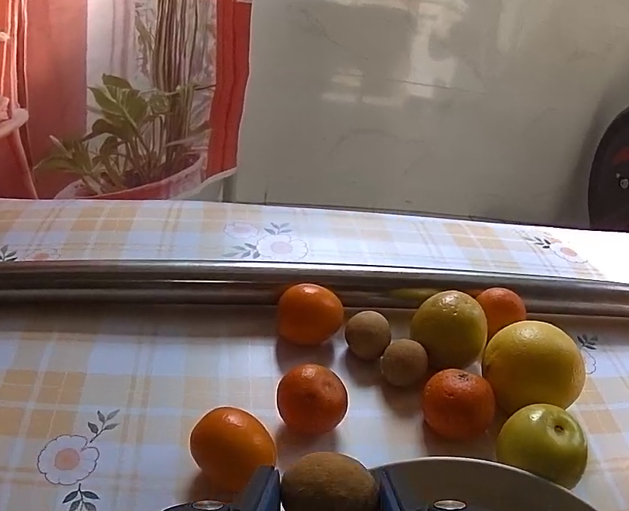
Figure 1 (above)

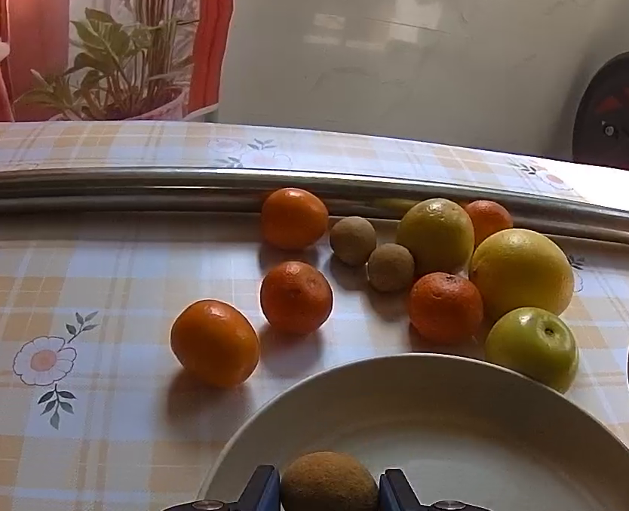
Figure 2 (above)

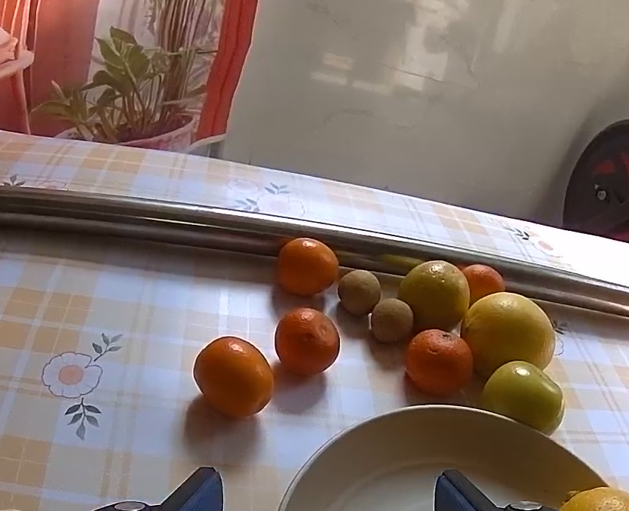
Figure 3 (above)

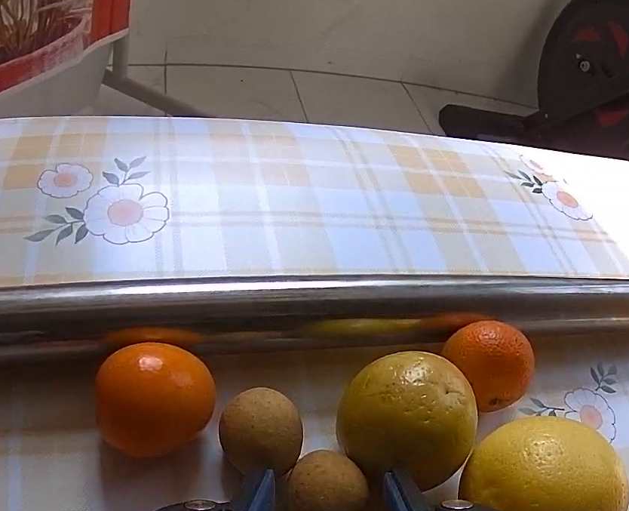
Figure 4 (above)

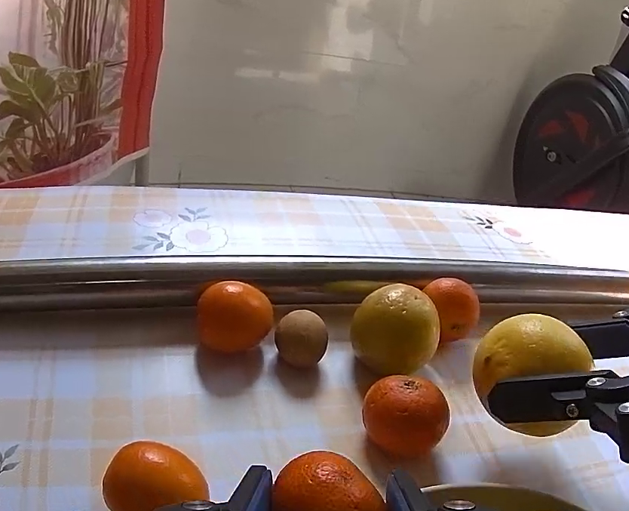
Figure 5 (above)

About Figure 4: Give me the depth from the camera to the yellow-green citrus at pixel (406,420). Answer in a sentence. It's 16.2cm away.
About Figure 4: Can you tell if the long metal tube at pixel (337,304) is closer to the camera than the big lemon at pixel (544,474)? Nope
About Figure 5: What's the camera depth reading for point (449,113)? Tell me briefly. Roughly 151.8cm from the viewpoint.
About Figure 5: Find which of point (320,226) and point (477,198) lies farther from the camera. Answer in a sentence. Point (477,198) is more distant.
